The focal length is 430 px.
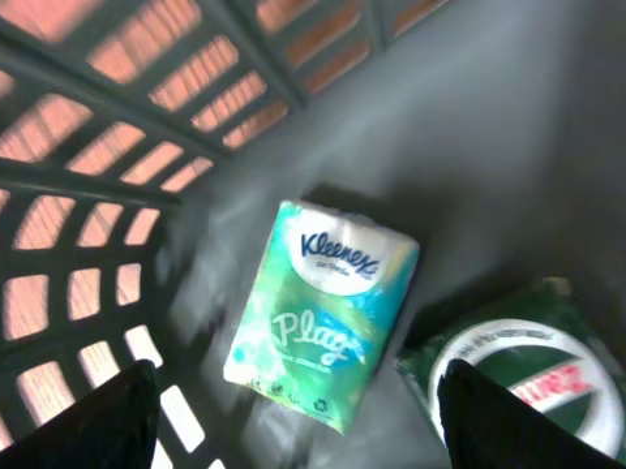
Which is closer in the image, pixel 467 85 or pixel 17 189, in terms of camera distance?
pixel 17 189

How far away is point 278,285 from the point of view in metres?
0.157

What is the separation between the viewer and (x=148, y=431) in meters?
0.092

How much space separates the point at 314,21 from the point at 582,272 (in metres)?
0.139

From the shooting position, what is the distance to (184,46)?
0.105 metres

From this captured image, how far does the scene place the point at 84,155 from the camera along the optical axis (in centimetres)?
12.0

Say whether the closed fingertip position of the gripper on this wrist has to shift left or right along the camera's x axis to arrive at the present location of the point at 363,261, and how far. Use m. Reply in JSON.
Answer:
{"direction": "right", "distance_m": 0.023}

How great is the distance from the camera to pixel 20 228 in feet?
0.399

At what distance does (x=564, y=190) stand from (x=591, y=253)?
0.087 feet

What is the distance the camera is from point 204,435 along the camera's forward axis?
0.178 m

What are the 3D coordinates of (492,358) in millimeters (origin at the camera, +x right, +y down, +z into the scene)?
(62, 43, 148)

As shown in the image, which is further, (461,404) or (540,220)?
(540,220)

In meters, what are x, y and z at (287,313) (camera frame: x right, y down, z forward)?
(-0.009, 0.029, 0.154)

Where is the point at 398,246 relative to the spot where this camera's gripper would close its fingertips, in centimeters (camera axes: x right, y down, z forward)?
(3.5, -2.9, 6.0)

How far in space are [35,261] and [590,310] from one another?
0.202 meters

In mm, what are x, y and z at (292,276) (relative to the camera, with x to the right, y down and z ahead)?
(-8, 15, 155)

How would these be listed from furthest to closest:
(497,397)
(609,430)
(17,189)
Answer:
(609,430) > (17,189) > (497,397)

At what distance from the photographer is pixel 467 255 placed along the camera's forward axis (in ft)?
0.578

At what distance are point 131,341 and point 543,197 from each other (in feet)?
0.576

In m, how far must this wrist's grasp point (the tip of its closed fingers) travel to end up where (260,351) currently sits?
0.063

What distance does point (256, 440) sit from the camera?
0.191 m

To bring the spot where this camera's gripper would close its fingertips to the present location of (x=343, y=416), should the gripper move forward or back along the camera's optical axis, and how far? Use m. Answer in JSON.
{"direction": "forward", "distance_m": 0.058}

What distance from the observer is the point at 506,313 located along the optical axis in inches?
5.95

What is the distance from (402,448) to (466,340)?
0.065 meters

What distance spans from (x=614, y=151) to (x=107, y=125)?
181 mm

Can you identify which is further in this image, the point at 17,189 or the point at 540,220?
the point at 540,220

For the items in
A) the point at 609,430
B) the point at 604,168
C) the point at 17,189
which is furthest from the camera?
the point at 604,168
